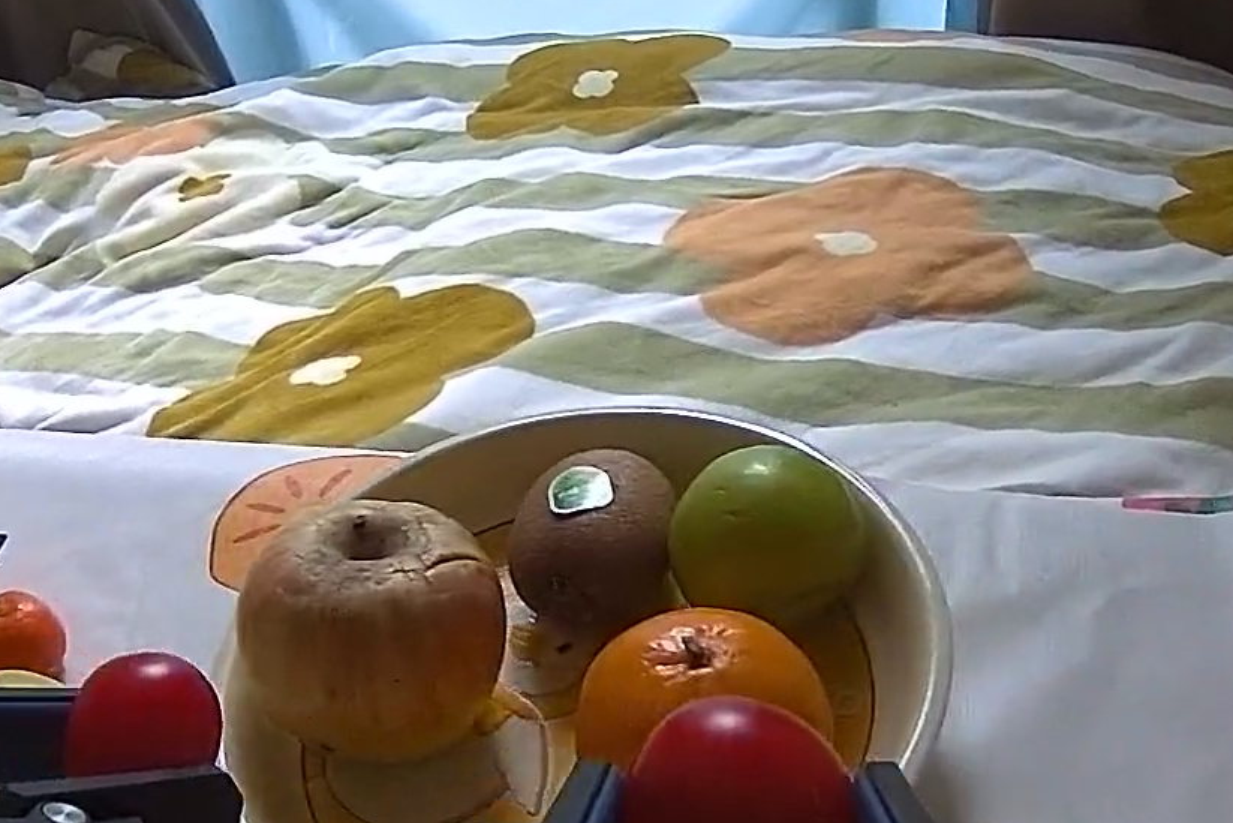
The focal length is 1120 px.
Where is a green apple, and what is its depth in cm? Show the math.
Location: (767, 531)
Endpoints: (676, 508), (863, 556)
Span in pixels = √((863 − 676)² + (556 − 508)²) = 193 px
Real span ≈ 5.3 cm
Depth = focal length × real span ÷ span in pixels = 1120 × 5.3 ÷ 193 = 30.8 cm
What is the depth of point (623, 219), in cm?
93.0
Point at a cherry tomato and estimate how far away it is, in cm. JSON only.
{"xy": [733, 795], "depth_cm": 13.3}
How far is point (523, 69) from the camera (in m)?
1.226
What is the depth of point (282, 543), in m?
0.277
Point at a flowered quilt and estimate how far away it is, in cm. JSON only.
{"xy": [1058, 267], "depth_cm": 83.0}
